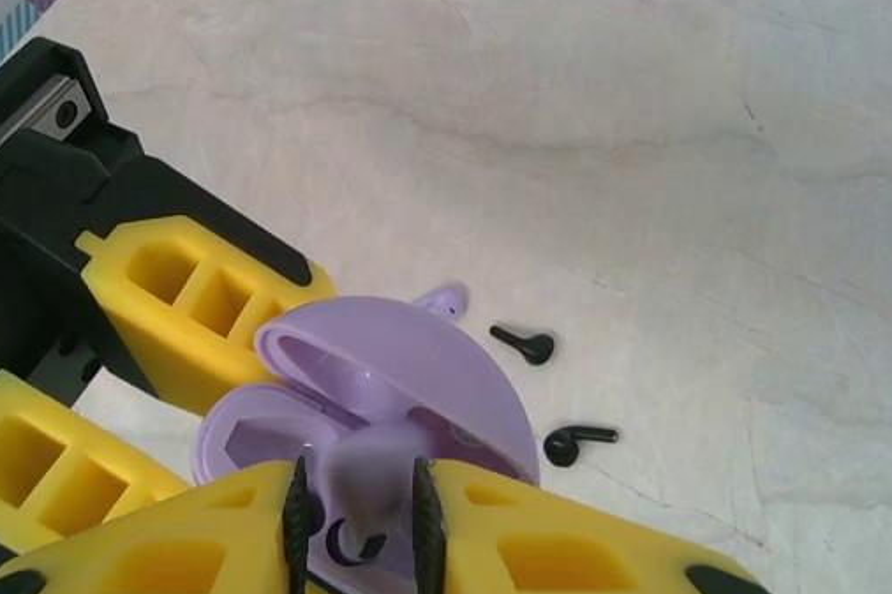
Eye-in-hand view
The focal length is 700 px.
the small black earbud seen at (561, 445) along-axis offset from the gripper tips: 6.7 in
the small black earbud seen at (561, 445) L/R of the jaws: right
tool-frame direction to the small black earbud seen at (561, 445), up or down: down
